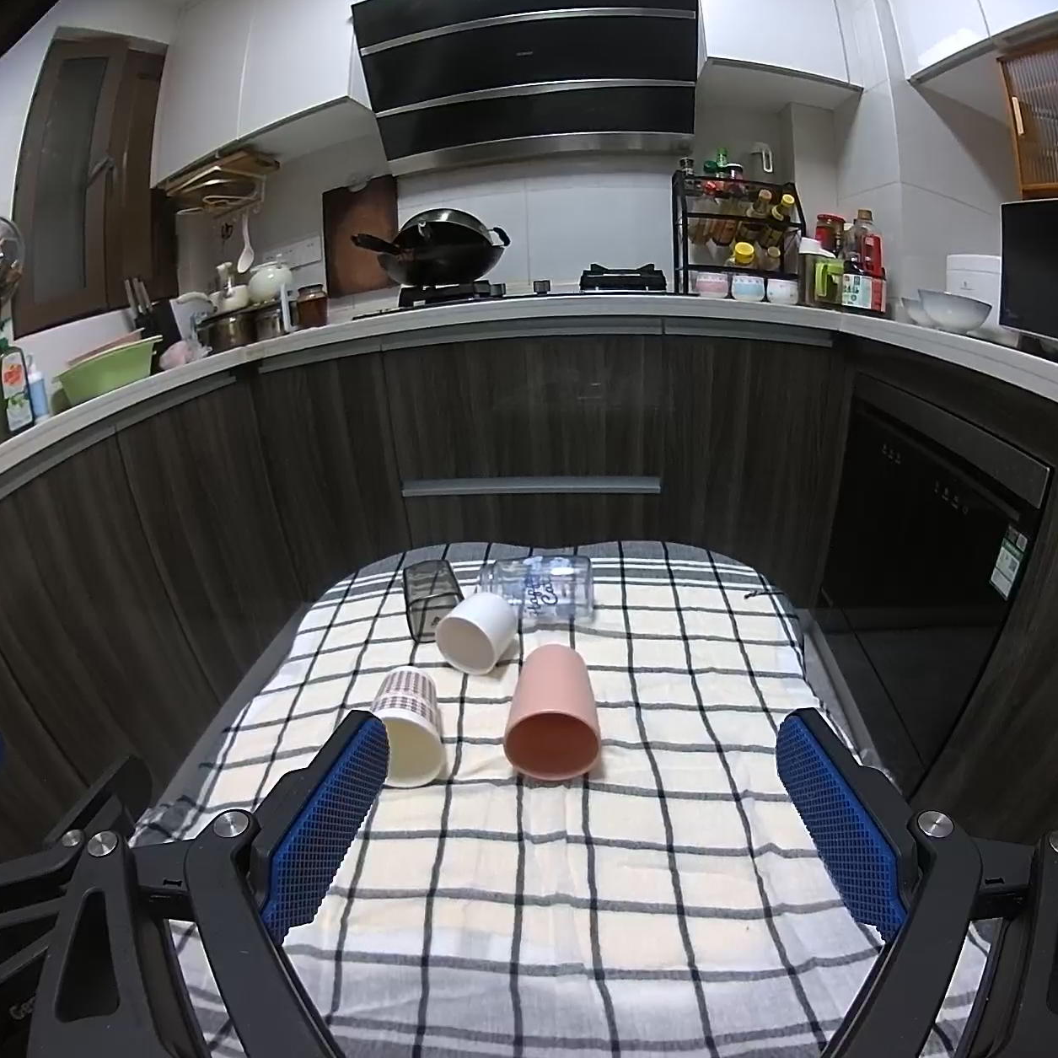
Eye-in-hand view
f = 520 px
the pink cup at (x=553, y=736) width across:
6.3 cm
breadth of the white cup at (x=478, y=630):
8.5 cm
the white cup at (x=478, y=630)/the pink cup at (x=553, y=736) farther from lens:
the white cup
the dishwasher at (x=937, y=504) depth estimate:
65.6 cm
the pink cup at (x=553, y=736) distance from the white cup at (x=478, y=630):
13.9 cm
